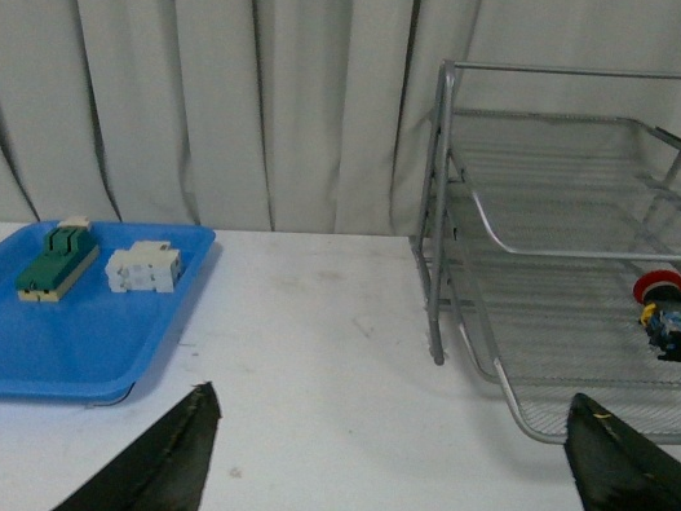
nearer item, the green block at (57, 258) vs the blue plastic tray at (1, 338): blue plastic tray
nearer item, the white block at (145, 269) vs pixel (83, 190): white block at (145, 269)
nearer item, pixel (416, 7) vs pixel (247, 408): pixel (247, 408)
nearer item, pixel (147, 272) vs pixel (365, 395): pixel (365, 395)
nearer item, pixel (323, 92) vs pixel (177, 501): pixel (177, 501)
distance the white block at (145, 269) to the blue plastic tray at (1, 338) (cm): 16
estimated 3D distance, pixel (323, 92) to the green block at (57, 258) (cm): 38
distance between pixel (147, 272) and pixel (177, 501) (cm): 55
